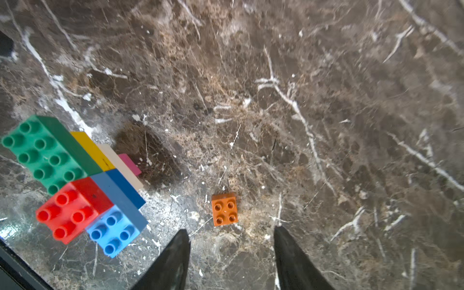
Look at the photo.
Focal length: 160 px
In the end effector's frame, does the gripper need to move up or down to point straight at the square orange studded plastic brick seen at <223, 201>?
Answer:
down
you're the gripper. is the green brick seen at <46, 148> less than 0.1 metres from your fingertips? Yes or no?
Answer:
no
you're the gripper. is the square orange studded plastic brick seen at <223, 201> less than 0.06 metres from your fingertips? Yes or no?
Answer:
no
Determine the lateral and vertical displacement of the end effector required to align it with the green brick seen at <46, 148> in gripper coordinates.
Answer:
left: 0.151 metres, up: 0.027 metres
